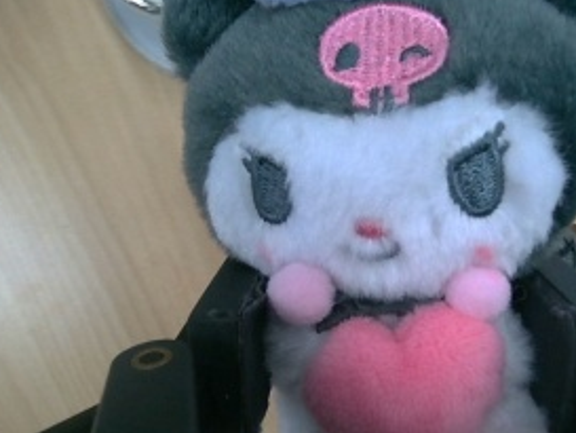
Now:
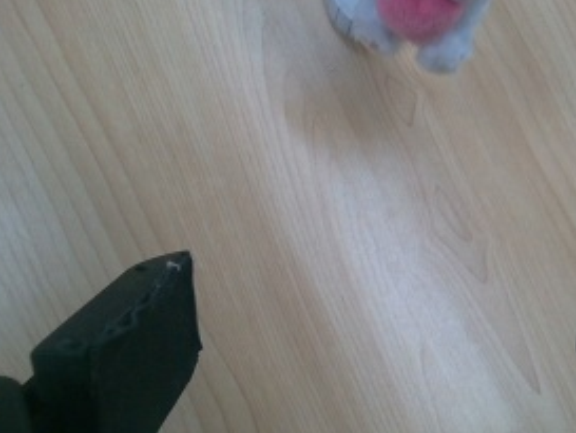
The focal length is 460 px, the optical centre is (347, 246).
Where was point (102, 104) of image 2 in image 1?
[124, 238]
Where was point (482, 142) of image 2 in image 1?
hidden
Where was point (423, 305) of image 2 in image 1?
hidden
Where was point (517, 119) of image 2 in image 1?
hidden
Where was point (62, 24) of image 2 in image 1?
[95, 177]
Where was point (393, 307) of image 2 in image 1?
hidden
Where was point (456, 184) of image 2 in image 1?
hidden
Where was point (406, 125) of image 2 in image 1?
hidden
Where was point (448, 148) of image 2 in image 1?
hidden
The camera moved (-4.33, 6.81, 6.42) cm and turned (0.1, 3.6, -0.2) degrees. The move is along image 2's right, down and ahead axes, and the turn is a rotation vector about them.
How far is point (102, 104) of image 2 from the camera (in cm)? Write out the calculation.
Match in image 1: (124, 238)
Lens distortion: small
Without the rotation = (124, 238) rotated by (-0.1, -3.6, 0.2) degrees = (87, 238)
Shift in y = 238 - 104 = 134 px
Pixels from centre = 238 - 246 = -8 px
Depth = (focal length · move down - pixels from centre · move ahead) / shift = (460 · 6.81 - (-8) · 6.42) / 134 = (3132.6 - (-51.36)) / 134 = 3183.96 / 134 = 23.8 cm
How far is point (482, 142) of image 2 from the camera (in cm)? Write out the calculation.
Match in image 1: hidden, so can't triangulate
Estimated depth ≈ 26.8 cm
